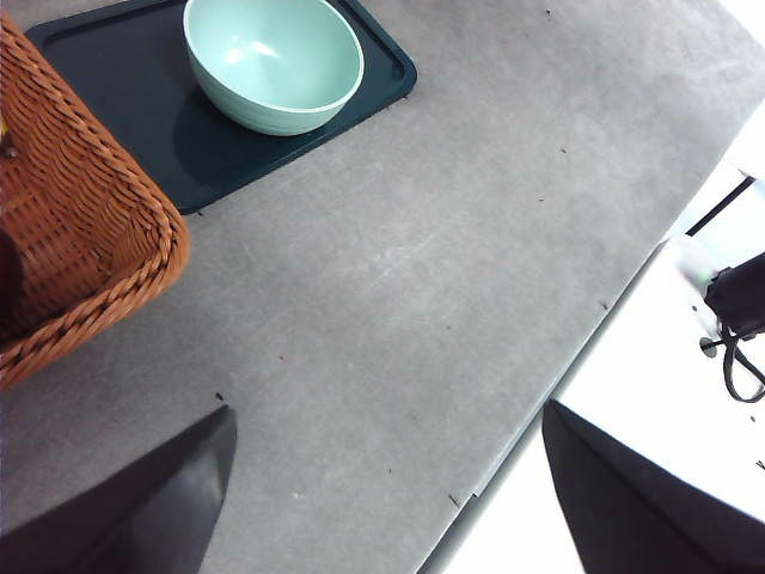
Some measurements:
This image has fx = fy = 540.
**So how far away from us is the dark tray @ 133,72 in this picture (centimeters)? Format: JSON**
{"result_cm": 38.2}

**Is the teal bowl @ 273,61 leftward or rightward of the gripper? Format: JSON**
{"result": "left"}

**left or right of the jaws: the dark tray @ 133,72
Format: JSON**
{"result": "left"}

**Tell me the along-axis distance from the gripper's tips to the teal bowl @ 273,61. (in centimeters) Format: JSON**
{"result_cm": 35.8}

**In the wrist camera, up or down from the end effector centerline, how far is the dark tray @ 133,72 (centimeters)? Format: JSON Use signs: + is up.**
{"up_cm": 7.9}

